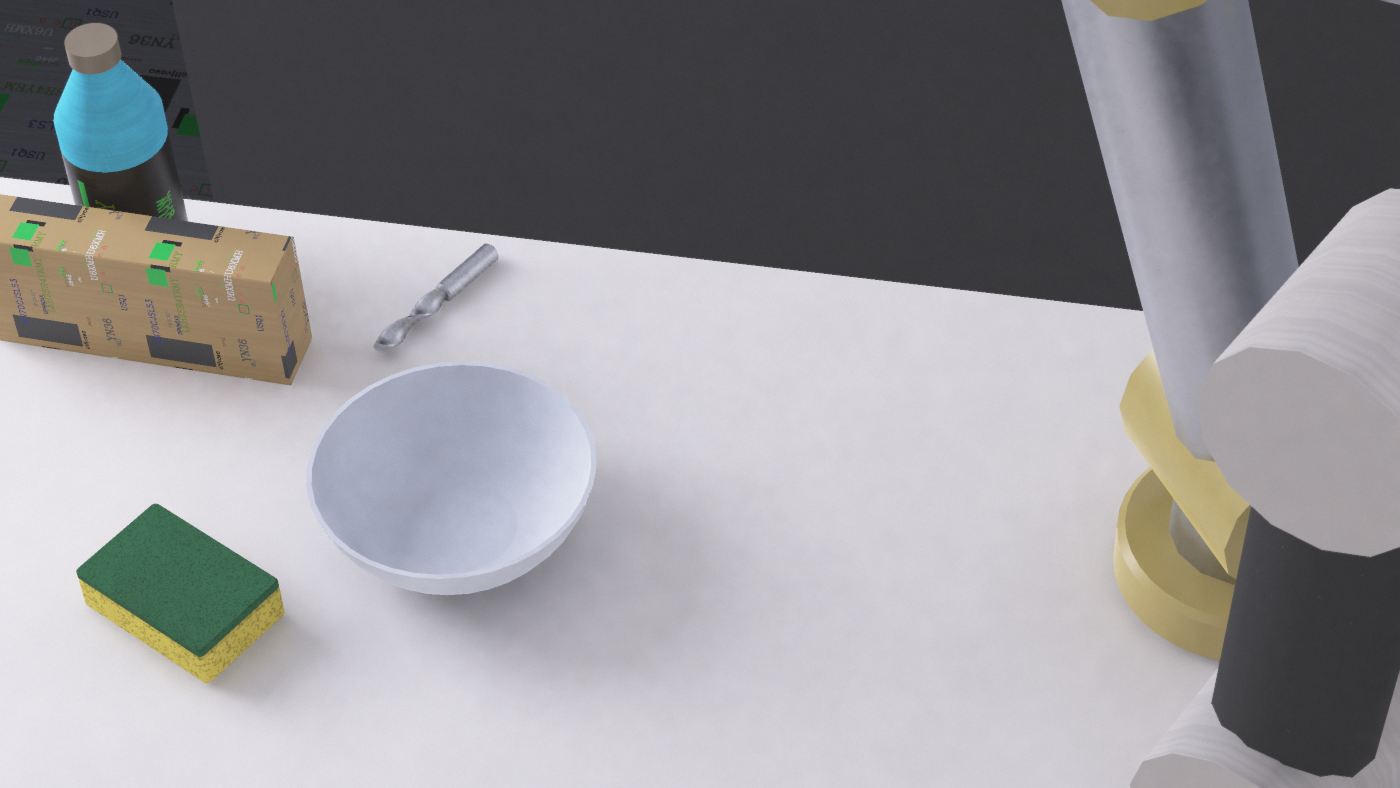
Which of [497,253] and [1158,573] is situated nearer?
[1158,573]

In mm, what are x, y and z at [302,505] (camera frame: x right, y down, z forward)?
(-226, 63, 1617)

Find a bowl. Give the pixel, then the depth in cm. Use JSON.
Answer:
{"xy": [452, 476], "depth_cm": 162.2}

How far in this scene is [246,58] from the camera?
218.9 centimetres

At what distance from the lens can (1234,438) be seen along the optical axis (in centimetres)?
111.7

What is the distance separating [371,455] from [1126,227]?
49.1 cm

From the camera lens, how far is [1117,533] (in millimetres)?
1547

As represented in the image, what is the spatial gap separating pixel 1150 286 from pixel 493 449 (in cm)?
44.1

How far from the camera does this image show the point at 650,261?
1745 mm

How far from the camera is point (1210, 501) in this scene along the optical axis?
4.749ft

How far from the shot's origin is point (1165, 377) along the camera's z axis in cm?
141.7

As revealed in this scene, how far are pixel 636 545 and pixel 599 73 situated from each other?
2.069 ft

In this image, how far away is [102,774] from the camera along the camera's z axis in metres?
1.493

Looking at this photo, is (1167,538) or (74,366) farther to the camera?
(74,366)

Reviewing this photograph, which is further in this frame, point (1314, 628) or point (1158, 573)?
point (1158, 573)

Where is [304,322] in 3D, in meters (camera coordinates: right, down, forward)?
(-0.234, -0.042, 1.688)

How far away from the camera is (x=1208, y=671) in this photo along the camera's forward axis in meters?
1.519

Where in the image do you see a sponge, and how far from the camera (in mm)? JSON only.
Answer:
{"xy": [181, 592], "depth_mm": 1537}

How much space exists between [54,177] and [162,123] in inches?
60.69
